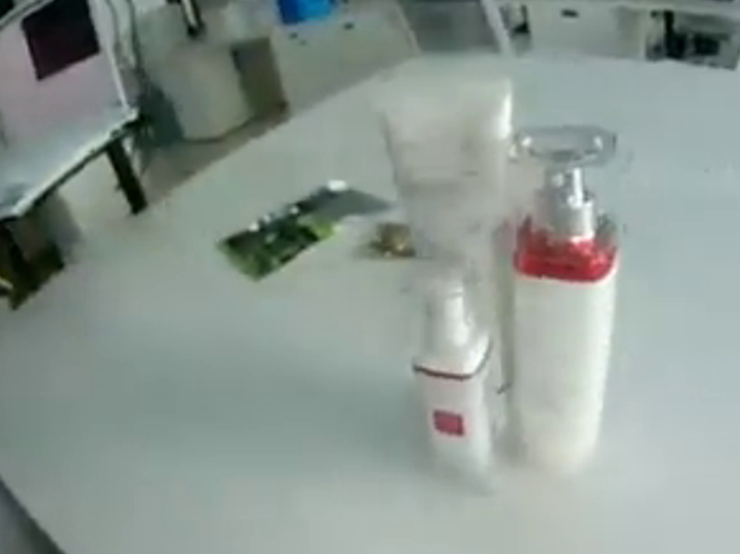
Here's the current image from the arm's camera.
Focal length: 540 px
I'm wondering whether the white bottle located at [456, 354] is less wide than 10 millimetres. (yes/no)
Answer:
No
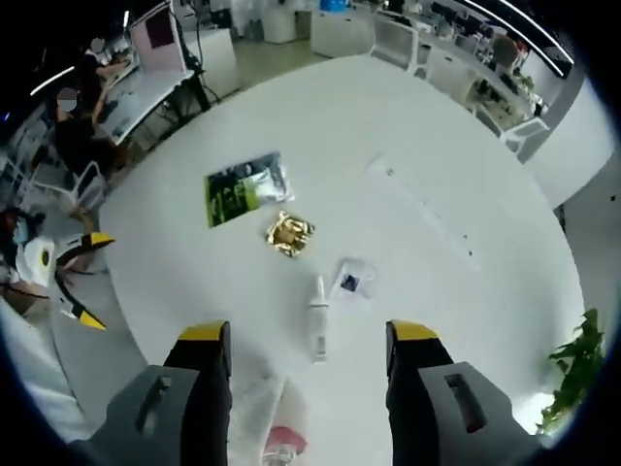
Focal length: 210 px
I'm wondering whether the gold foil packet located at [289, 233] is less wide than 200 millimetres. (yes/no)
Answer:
Yes
